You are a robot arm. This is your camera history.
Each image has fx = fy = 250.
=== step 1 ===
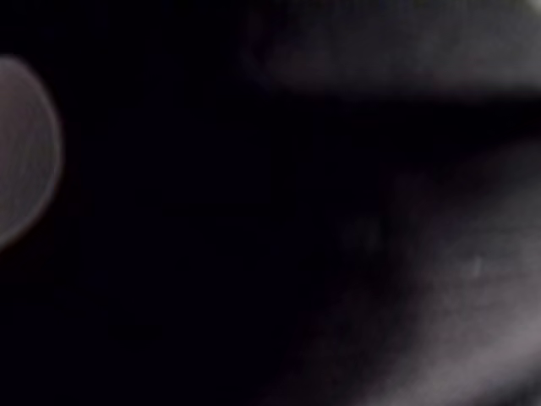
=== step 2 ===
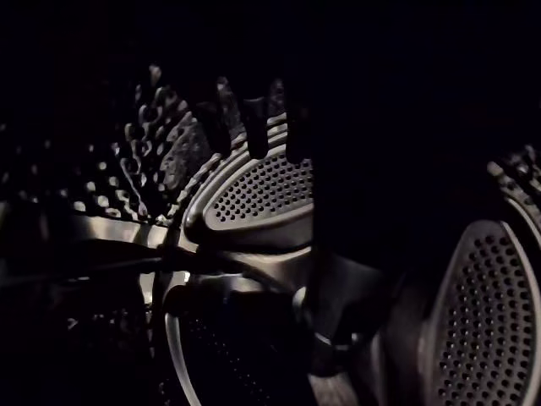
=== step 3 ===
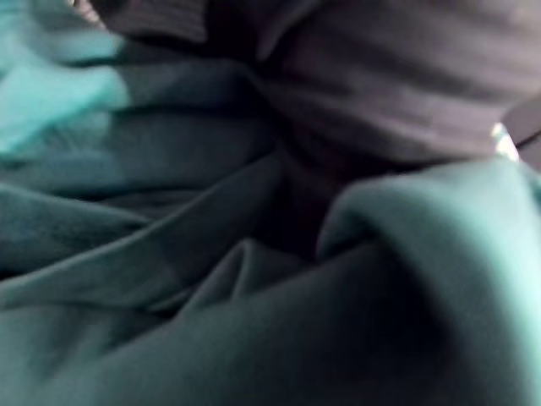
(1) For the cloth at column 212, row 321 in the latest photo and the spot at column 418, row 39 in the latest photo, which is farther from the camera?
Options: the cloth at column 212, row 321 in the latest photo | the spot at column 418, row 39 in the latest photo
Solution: the spot at column 418, row 39 in the latest photo
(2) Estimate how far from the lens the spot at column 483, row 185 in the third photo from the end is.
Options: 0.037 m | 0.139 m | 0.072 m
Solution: 0.072 m
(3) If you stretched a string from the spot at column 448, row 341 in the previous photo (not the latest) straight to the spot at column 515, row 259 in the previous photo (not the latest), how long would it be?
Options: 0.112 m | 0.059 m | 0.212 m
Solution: 0.112 m
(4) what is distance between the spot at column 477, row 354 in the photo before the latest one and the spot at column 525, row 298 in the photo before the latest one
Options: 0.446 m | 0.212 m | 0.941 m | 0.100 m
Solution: 0.100 m
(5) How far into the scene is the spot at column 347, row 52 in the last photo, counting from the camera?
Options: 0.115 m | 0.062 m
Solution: 0.062 m
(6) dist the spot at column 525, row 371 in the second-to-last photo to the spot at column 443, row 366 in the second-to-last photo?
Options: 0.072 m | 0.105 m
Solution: 0.072 m
